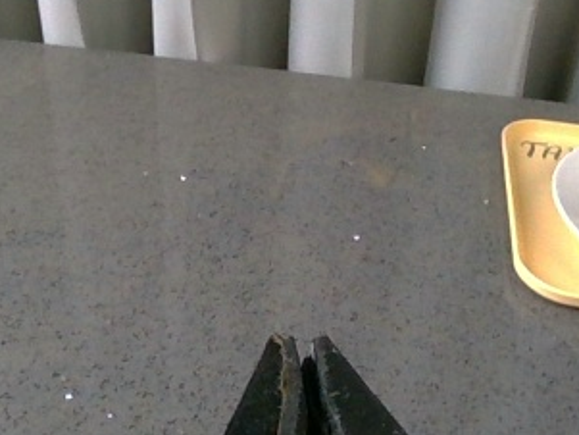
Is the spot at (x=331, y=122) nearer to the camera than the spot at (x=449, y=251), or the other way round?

The spot at (x=449, y=251).

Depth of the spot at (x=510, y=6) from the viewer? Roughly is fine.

Around 25 inches.

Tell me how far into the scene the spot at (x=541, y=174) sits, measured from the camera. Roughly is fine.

Around 23 inches.

